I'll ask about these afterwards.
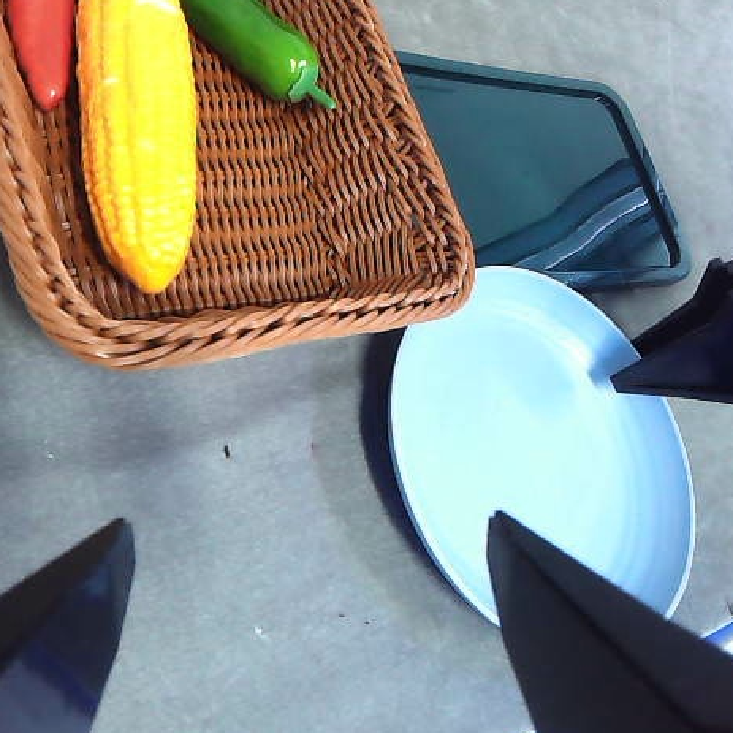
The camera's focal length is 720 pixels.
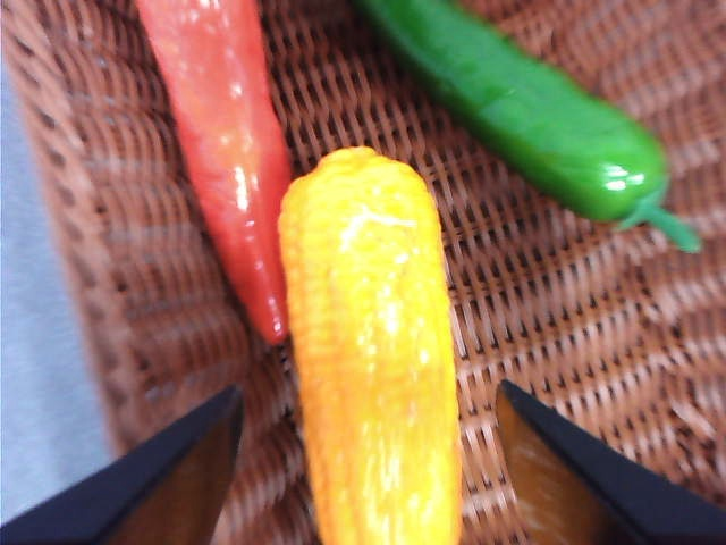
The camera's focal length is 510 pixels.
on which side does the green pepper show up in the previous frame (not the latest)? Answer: Left
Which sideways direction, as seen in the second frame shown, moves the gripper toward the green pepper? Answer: Right
